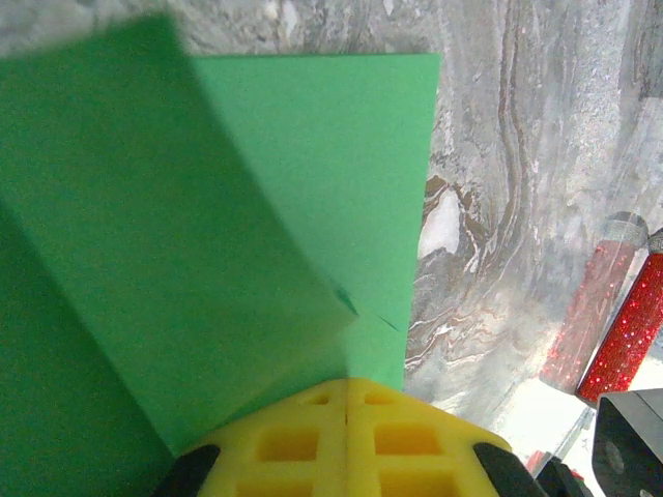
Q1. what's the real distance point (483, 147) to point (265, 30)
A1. 0.072 m

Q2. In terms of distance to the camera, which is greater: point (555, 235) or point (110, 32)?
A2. Point (555, 235)

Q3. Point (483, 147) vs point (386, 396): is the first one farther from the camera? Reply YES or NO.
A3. YES

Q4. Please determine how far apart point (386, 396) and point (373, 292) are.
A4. 0.021 m

